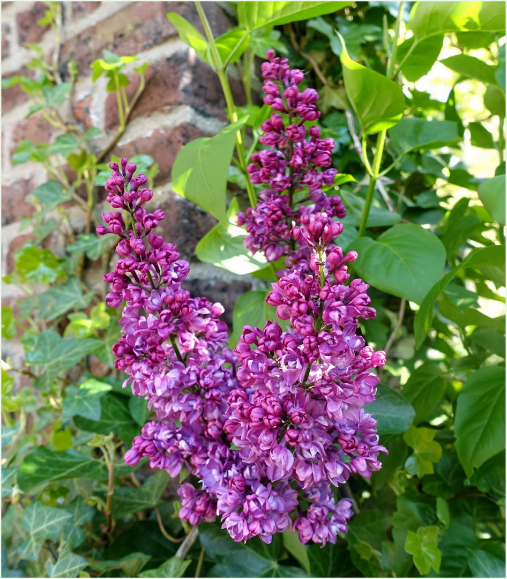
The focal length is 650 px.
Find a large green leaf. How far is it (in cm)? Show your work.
Pixel: (206, 169)
Opposite edges: (196, 204), (229, 124)
Size in pixels = sqrt((229 - 196)^2 + (204 - 124)^2) = 87 px
Physical size ≈ 4.3 cm
Depth = focal length * physical size / size in pixels = 650 * 4.3 / 87 = 32.1 cm
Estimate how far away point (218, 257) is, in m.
0.363
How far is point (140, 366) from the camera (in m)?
0.278
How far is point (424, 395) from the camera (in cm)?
39.9
